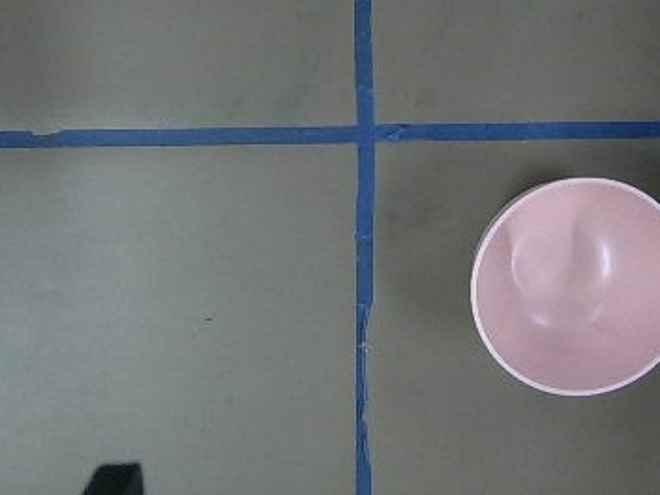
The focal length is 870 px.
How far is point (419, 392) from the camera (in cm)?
52.6
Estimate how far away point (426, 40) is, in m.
0.493
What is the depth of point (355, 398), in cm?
52.5
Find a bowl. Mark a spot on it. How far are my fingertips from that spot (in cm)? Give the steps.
Where the fingertips would meet: pixel (404, 479), depth ≈ 16.0 cm
Bowl: pixel (584, 267), depth ≈ 51.3 cm
Ahead = object depth − fingertip depth = 51.3 − 16.0 = 35.3 cm
Right of the fingertips ≈ 13.3 cm
Down from the fingertips ≈ 0.2 cm
Straight-line distance = √(ahead² + right² + down²) = √(35.3² + 13.3² + 0.2²) = 37.7 cm
